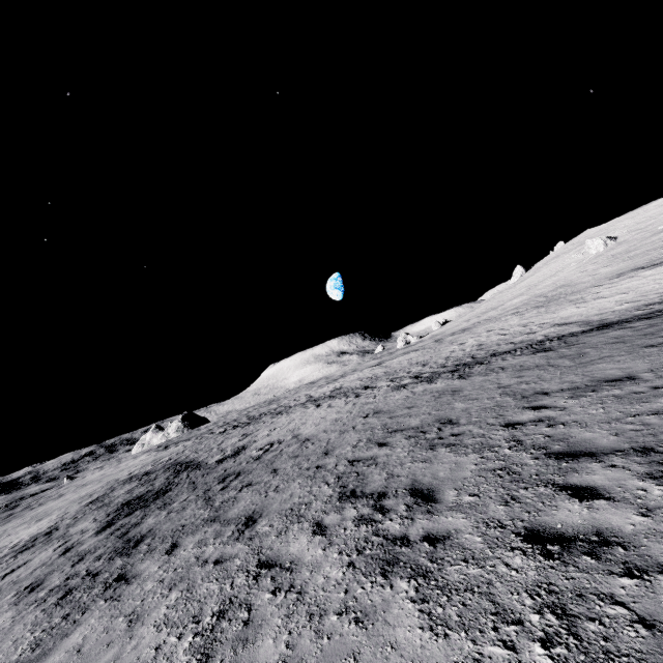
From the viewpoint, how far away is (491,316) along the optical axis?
47344 millimetres

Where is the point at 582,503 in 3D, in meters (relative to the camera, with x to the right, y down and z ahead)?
(3.09, 2.12, 4.08)

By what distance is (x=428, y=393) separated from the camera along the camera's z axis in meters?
15.1

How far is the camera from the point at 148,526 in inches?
404

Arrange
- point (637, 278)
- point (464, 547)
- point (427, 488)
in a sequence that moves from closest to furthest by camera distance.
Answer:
point (464, 547) → point (427, 488) → point (637, 278)

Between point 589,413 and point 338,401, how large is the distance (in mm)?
19823

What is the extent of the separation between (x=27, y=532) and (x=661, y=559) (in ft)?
85.1

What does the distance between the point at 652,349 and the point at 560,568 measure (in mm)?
9101

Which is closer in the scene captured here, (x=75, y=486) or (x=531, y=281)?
(x=75, y=486)

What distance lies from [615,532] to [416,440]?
18.2ft

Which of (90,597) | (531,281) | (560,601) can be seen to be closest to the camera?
(560,601)

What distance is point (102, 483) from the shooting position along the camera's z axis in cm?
3064

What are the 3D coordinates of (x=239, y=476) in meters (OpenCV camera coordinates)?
(-3.48, 5.48, 12.57)

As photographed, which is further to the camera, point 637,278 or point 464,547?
point 637,278

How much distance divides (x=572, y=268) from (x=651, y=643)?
5848cm

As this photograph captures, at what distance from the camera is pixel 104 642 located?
4.92 m

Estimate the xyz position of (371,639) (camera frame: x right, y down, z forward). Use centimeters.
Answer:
(39, 304, 327)

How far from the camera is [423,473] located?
667cm

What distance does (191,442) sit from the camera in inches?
1578

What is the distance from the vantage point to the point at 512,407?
8711 millimetres

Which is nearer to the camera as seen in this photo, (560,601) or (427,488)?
(560,601)

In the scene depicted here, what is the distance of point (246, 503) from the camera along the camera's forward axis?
8945 mm

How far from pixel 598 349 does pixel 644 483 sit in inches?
366
